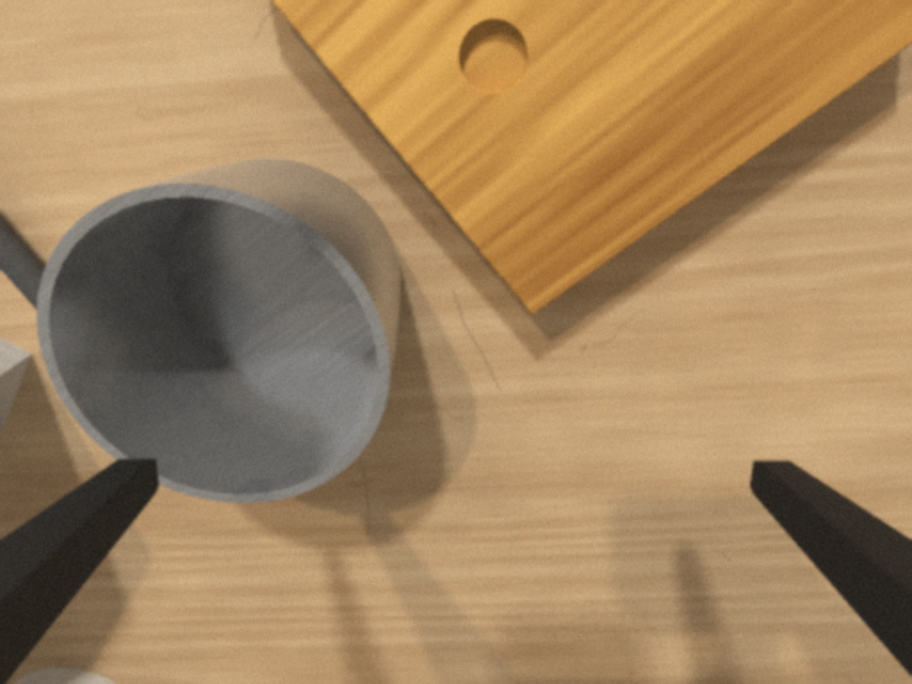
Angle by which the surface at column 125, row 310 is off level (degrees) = 86
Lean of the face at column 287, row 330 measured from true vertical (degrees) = 90
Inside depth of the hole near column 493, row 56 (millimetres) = 4
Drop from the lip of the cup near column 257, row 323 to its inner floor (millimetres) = 45
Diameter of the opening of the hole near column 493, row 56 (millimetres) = 14
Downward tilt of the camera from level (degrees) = 65
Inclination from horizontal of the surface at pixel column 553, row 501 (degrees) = 0
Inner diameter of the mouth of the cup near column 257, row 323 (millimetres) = 65
